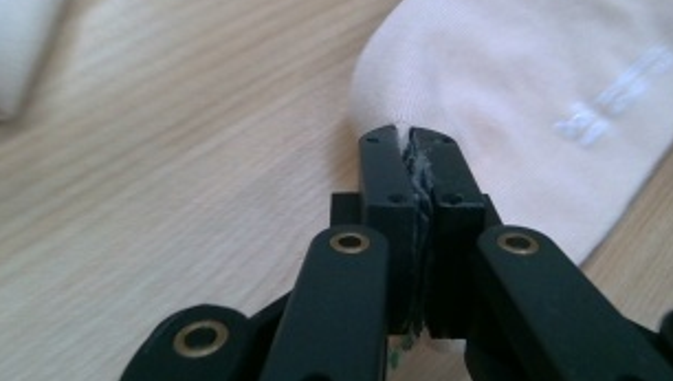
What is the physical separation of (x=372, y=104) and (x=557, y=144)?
56 millimetres

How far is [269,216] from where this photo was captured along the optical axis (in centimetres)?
12.3

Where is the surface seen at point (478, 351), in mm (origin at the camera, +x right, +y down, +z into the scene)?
(22, 25, 76)

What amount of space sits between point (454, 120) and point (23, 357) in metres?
0.11

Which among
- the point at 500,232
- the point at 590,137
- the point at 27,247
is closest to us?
the point at 500,232

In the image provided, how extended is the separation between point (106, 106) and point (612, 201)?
0.14 metres

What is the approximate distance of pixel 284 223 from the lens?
0.12m

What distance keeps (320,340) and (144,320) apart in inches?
2.64

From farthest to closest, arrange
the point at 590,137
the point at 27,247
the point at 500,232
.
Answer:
the point at 590,137, the point at 27,247, the point at 500,232

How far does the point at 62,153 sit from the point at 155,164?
0.02 m

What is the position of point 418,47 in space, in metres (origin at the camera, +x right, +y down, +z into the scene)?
(0.021, -0.036, 0.119)

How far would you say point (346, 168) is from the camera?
134 millimetres

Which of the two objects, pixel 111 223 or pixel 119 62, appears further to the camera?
pixel 119 62

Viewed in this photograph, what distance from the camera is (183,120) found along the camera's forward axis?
133 mm

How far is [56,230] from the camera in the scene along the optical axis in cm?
11.4

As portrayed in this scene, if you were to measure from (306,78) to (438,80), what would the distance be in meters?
0.04

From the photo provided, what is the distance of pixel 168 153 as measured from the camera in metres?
0.13

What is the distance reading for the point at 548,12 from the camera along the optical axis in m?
0.14

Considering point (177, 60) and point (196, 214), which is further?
point (177, 60)

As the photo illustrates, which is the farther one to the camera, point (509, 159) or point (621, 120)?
point (621, 120)

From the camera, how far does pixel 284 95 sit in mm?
142

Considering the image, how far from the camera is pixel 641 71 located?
152mm

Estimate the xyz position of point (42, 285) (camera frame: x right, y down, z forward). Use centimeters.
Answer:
(-6.4, 2.1, 10.8)
